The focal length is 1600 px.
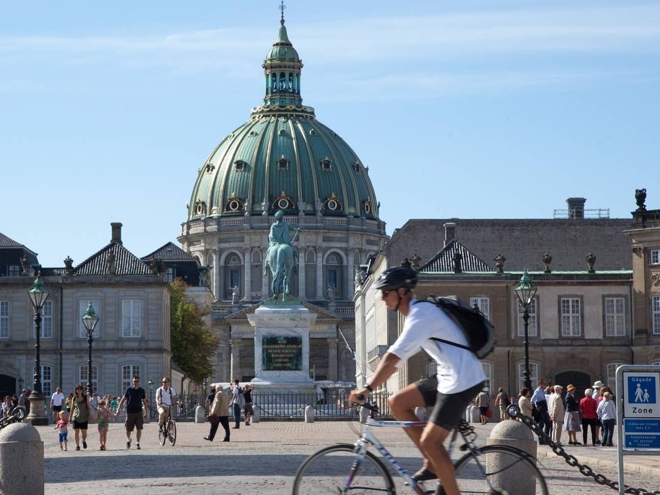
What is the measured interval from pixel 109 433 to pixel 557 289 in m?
37.8

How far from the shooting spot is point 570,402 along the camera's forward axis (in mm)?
39585

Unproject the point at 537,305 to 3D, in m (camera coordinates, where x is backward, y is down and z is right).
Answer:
(-77.67, 2.80, 10.04)

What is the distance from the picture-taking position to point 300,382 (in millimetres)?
63339

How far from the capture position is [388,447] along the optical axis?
103 ft

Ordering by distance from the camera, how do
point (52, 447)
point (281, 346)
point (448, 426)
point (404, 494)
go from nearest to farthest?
point (448, 426), point (404, 494), point (52, 447), point (281, 346)

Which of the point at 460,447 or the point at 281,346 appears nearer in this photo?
the point at 460,447

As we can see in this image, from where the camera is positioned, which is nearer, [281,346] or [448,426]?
[448,426]

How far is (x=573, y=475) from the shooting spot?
21.7 metres

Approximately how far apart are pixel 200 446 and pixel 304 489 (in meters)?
22.5

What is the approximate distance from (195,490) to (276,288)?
173 ft

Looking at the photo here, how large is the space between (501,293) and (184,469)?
5453 cm

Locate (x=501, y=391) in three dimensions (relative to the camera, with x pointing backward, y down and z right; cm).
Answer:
(-5202, 469, 558)

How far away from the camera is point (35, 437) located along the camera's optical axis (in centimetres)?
1674

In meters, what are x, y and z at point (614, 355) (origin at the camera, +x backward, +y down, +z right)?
(-76.91, 5.17, 13.62)

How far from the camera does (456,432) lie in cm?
1150

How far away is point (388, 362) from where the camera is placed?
36.4 ft

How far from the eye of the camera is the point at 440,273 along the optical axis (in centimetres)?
7702

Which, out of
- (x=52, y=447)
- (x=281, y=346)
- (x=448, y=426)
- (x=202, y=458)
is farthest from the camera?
(x=281, y=346)

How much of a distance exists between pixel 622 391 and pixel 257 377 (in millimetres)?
46532

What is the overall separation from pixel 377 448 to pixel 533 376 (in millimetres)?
66920

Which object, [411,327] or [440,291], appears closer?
[411,327]

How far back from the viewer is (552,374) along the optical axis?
76881mm
